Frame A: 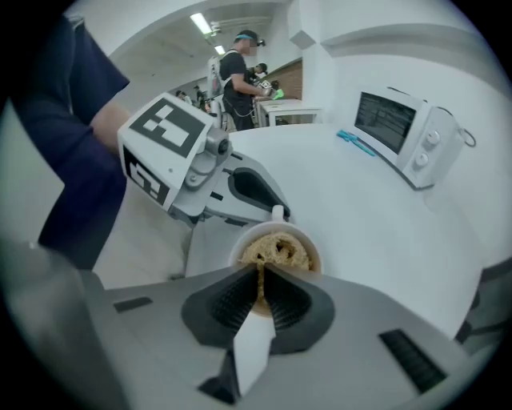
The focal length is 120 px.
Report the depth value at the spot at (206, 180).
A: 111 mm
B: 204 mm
A

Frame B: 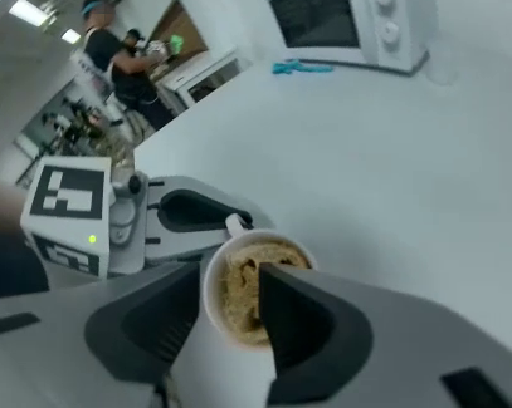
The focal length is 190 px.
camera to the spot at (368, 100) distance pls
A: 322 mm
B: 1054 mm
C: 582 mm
A

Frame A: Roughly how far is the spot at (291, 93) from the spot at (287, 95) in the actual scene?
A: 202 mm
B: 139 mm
A

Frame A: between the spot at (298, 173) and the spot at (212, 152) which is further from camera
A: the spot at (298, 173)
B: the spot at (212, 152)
A

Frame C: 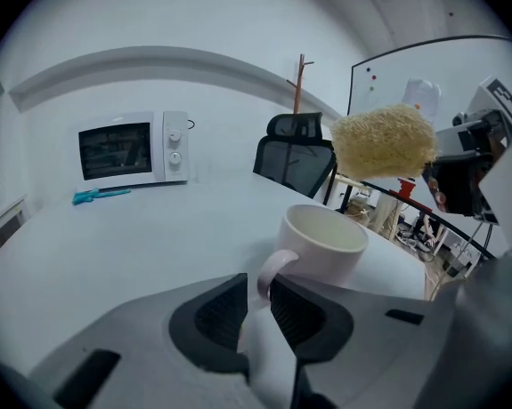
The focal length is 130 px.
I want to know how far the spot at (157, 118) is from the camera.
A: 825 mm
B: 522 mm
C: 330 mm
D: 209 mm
C

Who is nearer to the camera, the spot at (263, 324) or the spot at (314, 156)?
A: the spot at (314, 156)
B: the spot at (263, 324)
B

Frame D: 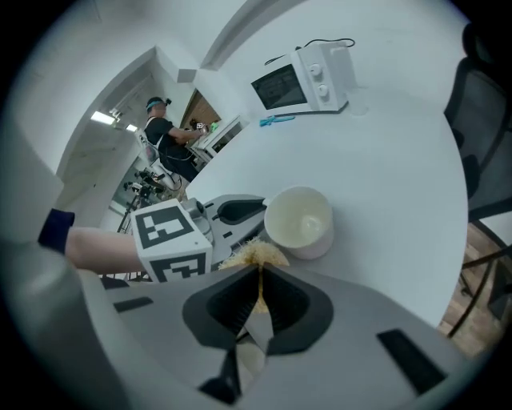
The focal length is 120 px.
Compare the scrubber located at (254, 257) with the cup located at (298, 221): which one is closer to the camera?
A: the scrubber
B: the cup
A

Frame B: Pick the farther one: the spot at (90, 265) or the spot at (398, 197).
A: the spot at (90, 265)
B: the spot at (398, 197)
B

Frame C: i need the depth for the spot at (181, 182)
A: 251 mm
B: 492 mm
B

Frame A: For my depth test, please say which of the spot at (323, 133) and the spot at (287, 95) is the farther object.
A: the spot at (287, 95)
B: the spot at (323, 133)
A

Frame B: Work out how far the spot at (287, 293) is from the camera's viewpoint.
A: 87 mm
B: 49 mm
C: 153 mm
A

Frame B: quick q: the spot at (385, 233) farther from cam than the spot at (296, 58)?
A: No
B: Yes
A

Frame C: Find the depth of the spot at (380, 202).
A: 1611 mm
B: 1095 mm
B

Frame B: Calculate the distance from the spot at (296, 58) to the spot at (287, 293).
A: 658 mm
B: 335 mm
A

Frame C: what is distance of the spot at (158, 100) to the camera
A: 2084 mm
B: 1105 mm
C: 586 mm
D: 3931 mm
C

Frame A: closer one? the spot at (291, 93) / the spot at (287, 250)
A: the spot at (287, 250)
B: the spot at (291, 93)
A

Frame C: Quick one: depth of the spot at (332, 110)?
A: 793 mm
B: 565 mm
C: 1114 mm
C

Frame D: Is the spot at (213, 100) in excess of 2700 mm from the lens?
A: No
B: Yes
A

